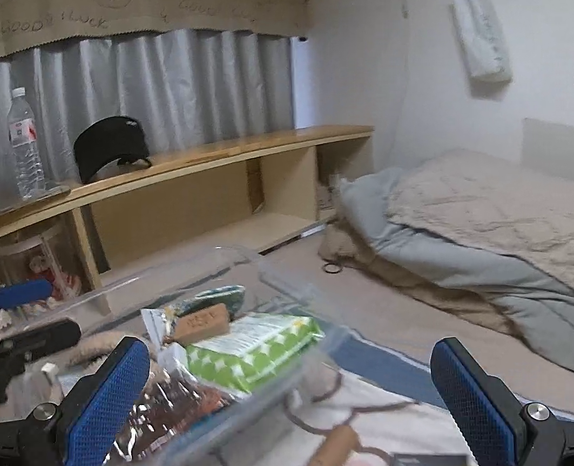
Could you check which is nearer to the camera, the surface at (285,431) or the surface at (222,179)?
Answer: surface at (285,431)
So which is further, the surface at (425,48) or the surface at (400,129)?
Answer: surface at (400,129)
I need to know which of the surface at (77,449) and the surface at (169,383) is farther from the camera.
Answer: surface at (169,383)
